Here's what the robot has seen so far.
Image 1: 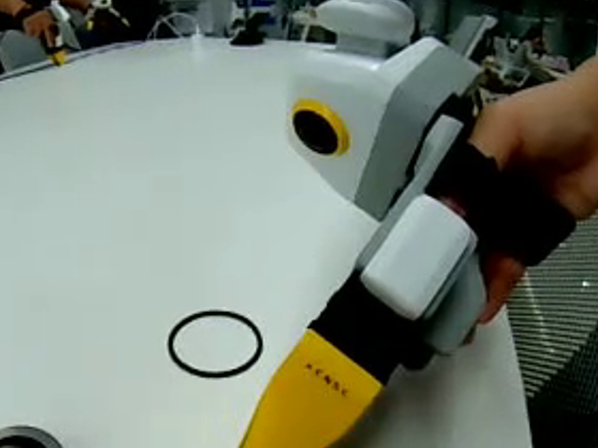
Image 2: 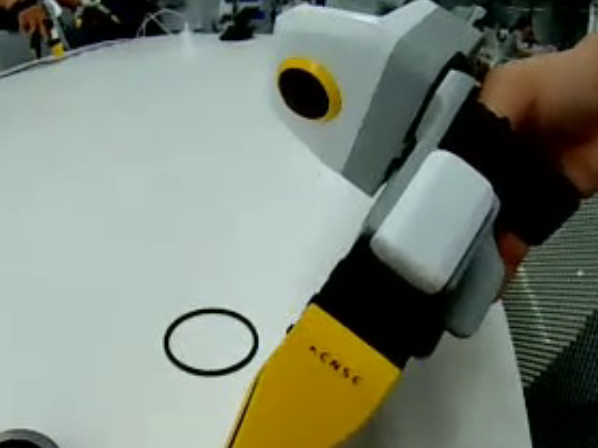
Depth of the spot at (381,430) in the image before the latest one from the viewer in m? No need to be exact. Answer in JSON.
{"answer_m": 0.17}
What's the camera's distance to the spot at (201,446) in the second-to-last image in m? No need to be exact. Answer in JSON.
{"answer_m": 0.15}
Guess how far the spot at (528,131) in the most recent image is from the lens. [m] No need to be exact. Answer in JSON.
{"answer_m": 0.15}
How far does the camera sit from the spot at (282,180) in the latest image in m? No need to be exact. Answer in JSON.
{"answer_m": 0.37}
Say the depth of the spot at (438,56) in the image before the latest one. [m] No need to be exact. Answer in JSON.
{"answer_m": 0.17}
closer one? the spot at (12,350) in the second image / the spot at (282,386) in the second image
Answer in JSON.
{"answer": "spot at (282,386) in the second image"}
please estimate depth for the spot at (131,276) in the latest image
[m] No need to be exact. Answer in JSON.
{"answer_m": 0.24}
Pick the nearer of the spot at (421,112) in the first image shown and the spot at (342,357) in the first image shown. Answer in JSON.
{"answer": "spot at (342,357) in the first image shown"}
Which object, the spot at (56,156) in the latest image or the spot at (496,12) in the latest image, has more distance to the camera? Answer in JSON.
{"answer": "spot at (496,12) in the latest image"}
